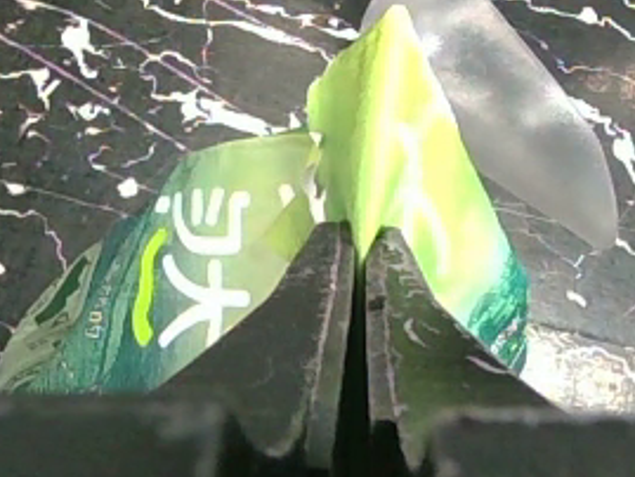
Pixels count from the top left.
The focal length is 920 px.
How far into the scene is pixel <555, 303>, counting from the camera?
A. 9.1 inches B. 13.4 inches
B

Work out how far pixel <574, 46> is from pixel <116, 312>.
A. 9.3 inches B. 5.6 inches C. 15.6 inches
A

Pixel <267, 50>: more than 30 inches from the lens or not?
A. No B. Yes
A

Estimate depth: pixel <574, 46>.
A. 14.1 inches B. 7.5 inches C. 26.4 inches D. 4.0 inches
A

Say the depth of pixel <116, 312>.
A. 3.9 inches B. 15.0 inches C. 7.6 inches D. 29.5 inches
C

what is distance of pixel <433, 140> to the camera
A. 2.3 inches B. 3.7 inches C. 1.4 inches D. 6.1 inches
D

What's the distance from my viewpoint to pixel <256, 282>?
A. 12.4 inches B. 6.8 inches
B

